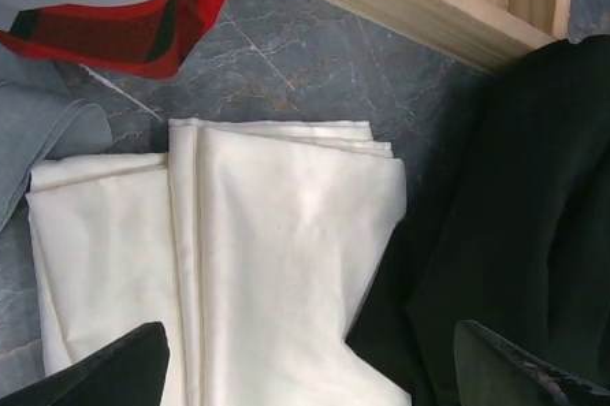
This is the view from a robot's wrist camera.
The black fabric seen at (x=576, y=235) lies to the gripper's right.
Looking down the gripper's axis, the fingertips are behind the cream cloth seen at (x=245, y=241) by 0.122 m.
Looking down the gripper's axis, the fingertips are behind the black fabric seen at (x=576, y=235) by 0.163 m.
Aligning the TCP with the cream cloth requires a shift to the left.
